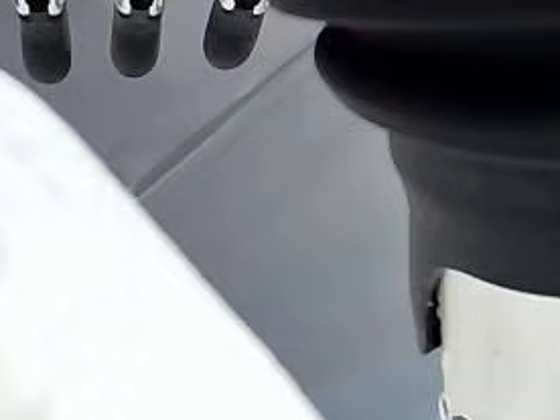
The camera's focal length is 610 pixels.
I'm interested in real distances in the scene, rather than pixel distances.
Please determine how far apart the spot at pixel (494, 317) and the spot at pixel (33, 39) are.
About 149 millimetres
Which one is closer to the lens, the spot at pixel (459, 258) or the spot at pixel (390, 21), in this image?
The spot at pixel (390, 21)
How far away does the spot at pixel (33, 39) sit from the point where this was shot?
About 175 millimetres
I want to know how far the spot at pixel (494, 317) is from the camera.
About 90 millimetres
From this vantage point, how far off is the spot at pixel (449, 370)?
About 107 millimetres
